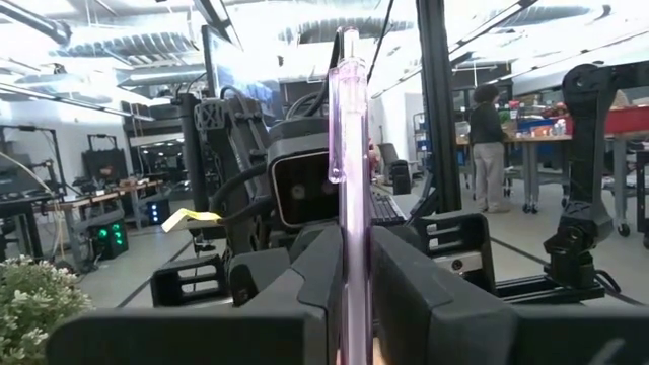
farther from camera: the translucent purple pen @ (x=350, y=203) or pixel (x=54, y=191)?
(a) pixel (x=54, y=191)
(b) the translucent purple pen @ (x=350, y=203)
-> (a)
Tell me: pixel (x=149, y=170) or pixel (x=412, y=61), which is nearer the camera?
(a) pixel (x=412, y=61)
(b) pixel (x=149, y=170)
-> (a)
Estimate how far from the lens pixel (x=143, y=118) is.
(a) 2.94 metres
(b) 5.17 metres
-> (b)
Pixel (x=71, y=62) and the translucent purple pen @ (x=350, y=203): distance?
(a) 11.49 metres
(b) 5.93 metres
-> (b)
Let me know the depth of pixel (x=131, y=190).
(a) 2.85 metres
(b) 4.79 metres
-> (b)
